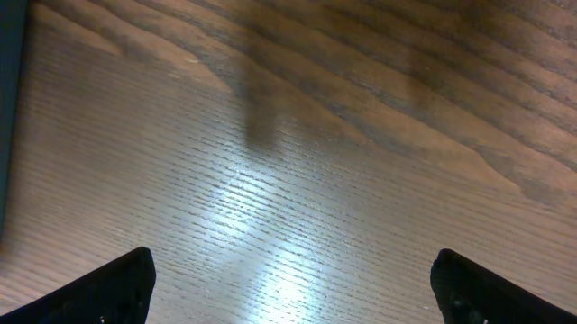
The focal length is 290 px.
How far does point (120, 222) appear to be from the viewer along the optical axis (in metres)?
0.174

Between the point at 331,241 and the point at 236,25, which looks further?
the point at 331,241

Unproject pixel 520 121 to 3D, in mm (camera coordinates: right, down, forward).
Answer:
(115, -21, 145)

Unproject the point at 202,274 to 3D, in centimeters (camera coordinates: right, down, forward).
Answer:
(-5.5, 7.0, 18.0)

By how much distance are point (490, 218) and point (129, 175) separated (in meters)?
0.204

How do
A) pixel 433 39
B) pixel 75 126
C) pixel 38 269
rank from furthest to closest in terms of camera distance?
1. pixel 38 269
2. pixel 75 126
3. pixel 433 39

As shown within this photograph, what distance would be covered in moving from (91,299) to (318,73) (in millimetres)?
124

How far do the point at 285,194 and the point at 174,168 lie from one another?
0.063 metres

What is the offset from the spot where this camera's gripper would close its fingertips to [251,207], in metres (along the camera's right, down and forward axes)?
(-0.022, -0.008, 0.071)

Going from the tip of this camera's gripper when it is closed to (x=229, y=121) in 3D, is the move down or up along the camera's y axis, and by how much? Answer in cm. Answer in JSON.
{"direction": "up", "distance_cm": 5.5}

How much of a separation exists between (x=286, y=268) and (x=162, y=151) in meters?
0.098

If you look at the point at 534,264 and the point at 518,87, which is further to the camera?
the point at 534,264

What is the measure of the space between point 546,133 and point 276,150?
138 mm

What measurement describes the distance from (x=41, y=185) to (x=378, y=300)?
21.2 cm

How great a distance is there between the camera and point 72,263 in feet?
0.602

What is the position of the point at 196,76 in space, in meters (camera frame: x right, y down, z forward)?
(-0.048, -0.044, 0.148)

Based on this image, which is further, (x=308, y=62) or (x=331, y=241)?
(x=331, y=241)

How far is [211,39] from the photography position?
14.3 centimetres

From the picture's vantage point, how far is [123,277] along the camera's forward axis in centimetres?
8.4

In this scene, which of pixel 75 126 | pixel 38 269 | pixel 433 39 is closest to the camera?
pixel 433 39

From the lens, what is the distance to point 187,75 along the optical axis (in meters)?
0.148

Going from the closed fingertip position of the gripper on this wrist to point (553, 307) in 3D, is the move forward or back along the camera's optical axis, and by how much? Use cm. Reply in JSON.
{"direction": "back", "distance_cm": 3.6}

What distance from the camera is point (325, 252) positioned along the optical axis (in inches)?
6.75

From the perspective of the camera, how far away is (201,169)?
0.531 ft

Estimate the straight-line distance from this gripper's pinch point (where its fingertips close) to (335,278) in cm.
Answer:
9.3

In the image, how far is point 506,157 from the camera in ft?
0.494

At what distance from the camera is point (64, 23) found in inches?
5.68
